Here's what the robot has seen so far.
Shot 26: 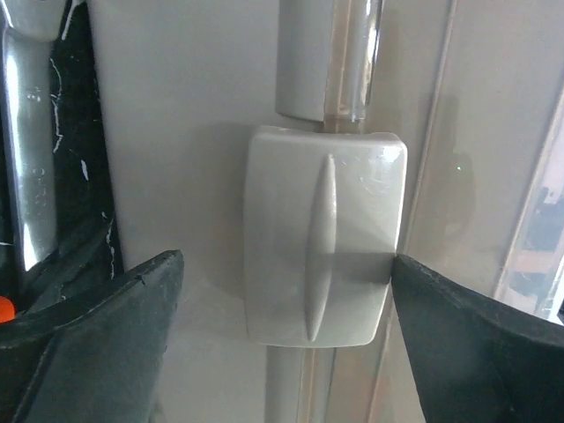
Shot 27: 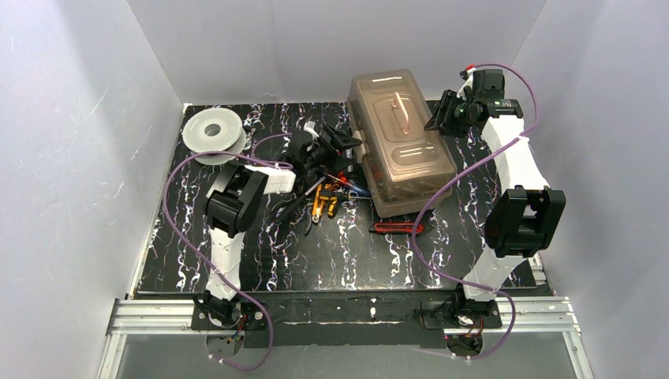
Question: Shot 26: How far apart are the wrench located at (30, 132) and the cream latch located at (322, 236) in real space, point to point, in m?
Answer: 0.114 meters

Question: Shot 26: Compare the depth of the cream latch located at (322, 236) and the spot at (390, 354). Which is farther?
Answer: The spot at (390, 354)

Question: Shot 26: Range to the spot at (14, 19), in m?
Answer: 0.128 meters

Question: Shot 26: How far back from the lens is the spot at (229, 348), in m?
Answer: 0.197 meters

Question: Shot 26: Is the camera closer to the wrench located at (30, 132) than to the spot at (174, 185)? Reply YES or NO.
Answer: YES

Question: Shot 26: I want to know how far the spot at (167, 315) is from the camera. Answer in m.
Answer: 0.134 meters

